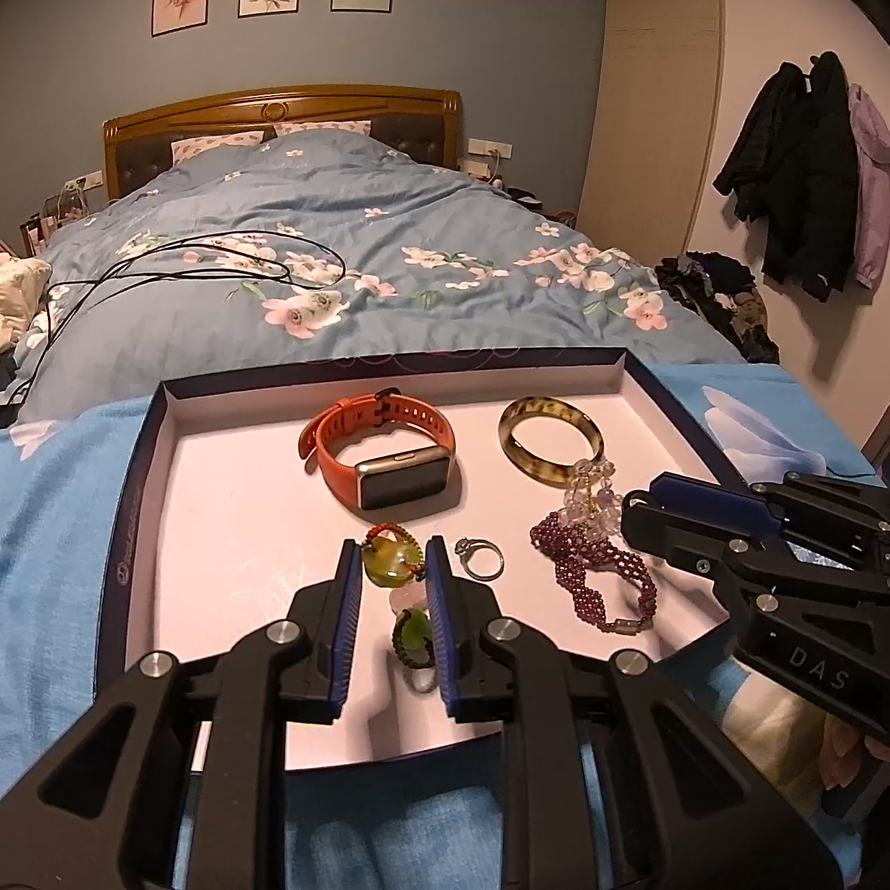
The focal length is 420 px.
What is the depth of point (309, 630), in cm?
8.3
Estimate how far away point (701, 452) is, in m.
0.201
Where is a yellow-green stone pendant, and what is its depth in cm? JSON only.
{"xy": [391, 561], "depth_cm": 12.1}
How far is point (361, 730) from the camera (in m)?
0.118
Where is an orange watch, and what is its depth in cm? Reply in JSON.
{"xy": [402, 477], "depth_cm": 17.8}
